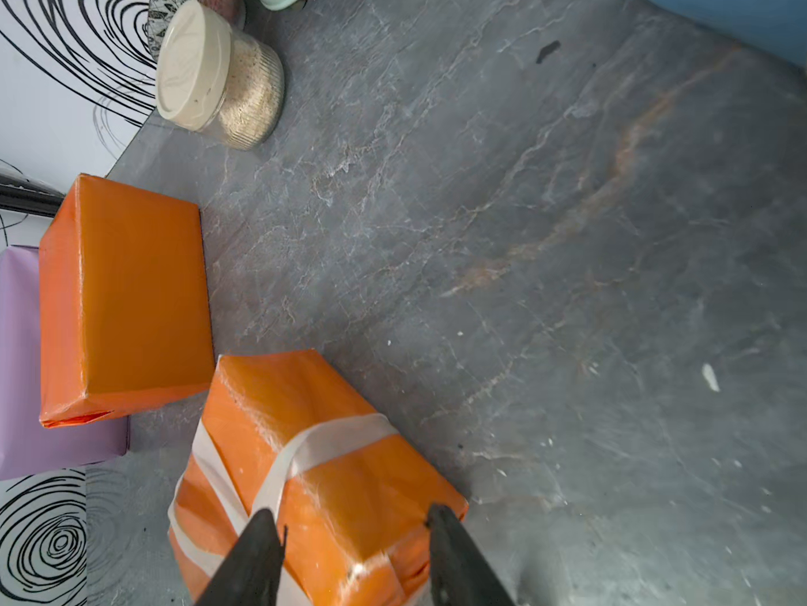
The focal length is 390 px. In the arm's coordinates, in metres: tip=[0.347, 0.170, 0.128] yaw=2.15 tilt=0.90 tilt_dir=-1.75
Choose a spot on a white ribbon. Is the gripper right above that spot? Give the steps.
White ribbon: at (326, 441)
Where the gripper would land: (523, 442)
Offset right in the picture ≈ -0.067 m
Offset up in the picture ≈ 0.000 m
Picture right, in the arm's axes = (cos(yaw), sin(yaw)) = (cos(2.15), sin(2.15)) = (-0.547, 0.837)
Picture up, in the arm's axes = (-sin(yaw), cos(yaw)) = (-0.837, -0.547)
Move = offset right × picture right + offset up × picture up = -0.067 × (-0.547, 0.837) + 0.000 × (-0.837, -0.547) = (0.037, -0.056) m
Target = tip + move = (0.347, 0.170) + (0.037, -0.056) = (0.384, 0.114) m
Length of the move = √(0.037² + (-0.056)²) = 0.067 m
Lined up (within 0.02 m)? 0.067 ≥ 0.02, so no
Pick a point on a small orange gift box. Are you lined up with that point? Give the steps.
Small orange gift box: at (127, 345)
Where the gripper would land: (523, 442)
Offset right in the picture ≈ -0.282 m
Offset up in the picture ≈ 0.041 m
Picture right, in the arm's axes = (cos(yaw), sin(yaw)) = (cos(2.15), sin(2.15)) = (-0.547, 0.837)
Picture up, in the arm's axes = (-sin(yaw), cos(yaw)) = (-0.837, -0.547)
Move = offset right × picture right + offset up × picture up = -0.282 × (-0.547, 0.837) + 0.041 × (-0.837, -0.547) = (0.120, -0.258) m
Target = tip + move = (0.347, 0.170) + (0.120, -0.258) = (0.467, -0.088) m
Length of the move = √(0.120² + (-0.258)²) = 0.285 m
Lined up (within 0.02 m)? 0.285 ≥ 0.02, so no
